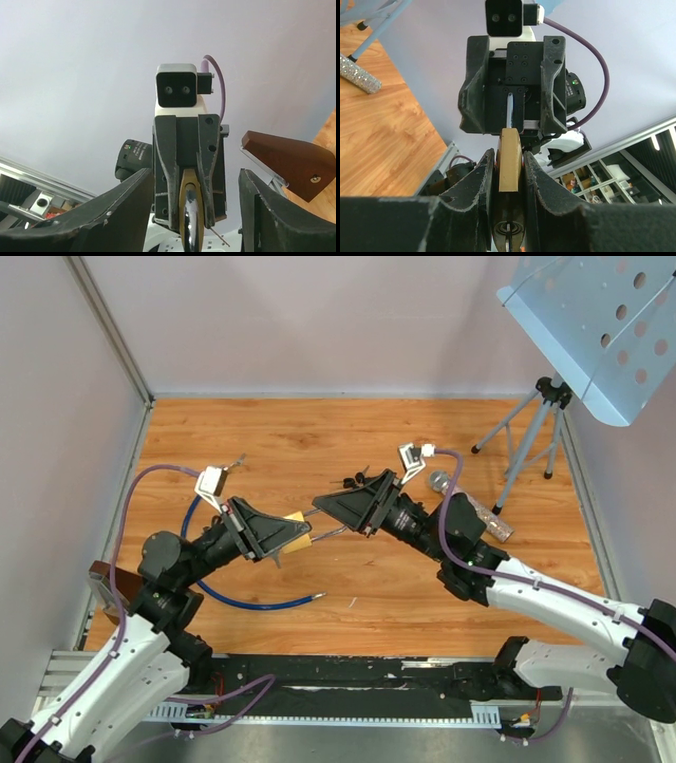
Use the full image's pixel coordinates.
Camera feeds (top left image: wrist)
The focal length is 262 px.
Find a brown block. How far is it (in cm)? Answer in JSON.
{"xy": [292, 162], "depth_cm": 54.3}
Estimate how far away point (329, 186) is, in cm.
55.1
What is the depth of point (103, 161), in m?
0.737
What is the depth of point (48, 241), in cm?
4.9
